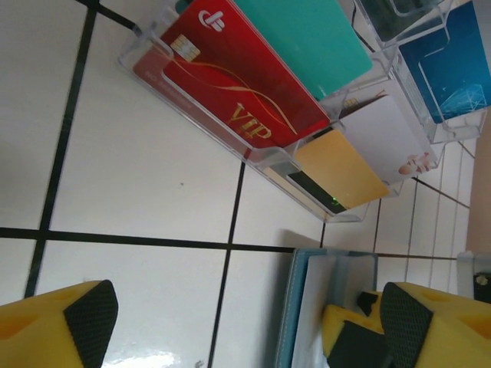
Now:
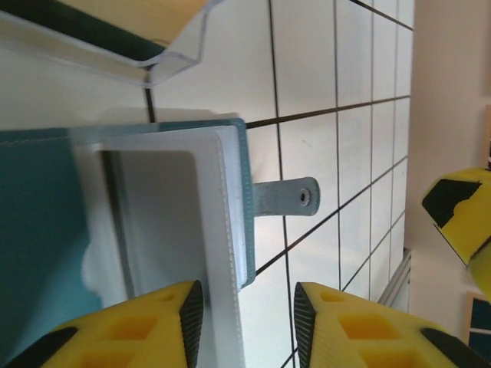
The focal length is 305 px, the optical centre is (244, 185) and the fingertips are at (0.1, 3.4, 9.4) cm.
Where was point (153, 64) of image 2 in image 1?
[335, 215]
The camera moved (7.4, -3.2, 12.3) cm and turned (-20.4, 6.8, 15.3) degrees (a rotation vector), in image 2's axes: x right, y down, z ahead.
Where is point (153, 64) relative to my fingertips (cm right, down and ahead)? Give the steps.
Same point in image 1: (335, 215)
Lens distortion: small
With the camera's turn undone = (335, 215) rotated by (20.4, -6.8, -15.3) degrees = (290, 85)
Parallax in x = 290 - 153 = 137 px
Pixels from centre = 290 - 244 = 46 px
Depth = (focal length * move right - pixels from centre * move ahead) / parallax = (305 * 7.4 - 46 * 12.3) / 137 = (2257 - 565.8) / 137 = 1691.2 / 137 = 12.3 cm
Right of the camera = (x - centre x) * depth / focal length = (153 - 244) * 12.3 / 305 = -3.7 cm
Down from the camera = (y - centre y) * depth / focal length = (64 - 185) * 12.3 / 305 = -4.9 cm
Offset = (right, down, depth) - fingertips = (-3.7, -4.9, 12.3) - (0.1, 3.4, 9.4) = (-3.8, -8.3, 2.9) cm
Between the fingers? no
